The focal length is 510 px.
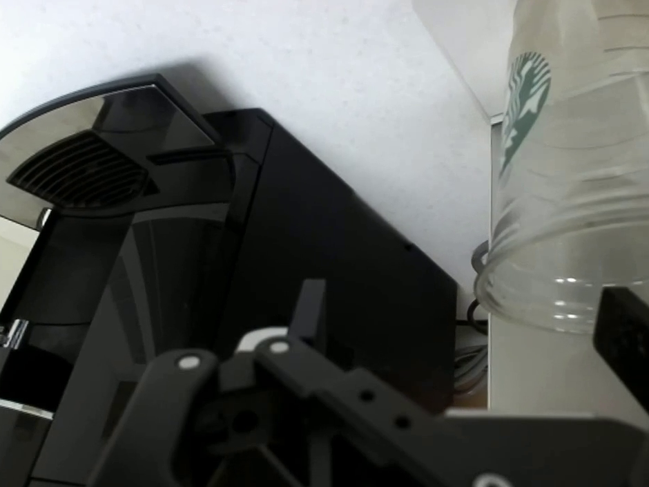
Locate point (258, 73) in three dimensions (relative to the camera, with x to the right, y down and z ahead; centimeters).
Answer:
(-4.2, -11.0, 33.2)

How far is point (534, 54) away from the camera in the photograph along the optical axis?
192mm

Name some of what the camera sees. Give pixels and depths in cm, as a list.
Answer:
- black coffee machine [339,235]: 40.1 cm
- cup [621,153]: 14.4 cm

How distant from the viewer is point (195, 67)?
336mm

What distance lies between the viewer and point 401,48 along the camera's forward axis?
0.29 m

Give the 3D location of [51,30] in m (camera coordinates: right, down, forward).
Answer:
(-0.167, -0.131, 0.329)

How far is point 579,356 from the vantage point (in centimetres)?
20.8

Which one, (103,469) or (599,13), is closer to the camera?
(103,469)

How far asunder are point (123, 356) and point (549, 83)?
0.814ft

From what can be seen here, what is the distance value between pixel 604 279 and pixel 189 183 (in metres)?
0.27

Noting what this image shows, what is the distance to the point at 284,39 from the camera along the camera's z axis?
0.30 m

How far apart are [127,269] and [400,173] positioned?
0.689 ft

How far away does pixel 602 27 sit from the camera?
6.88 inches

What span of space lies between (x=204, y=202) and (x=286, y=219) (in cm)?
5.5

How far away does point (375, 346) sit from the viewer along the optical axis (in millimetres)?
412

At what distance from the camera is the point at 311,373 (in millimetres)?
103

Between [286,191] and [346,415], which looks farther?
[286,191]

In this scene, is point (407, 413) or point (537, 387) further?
point (537, 387)
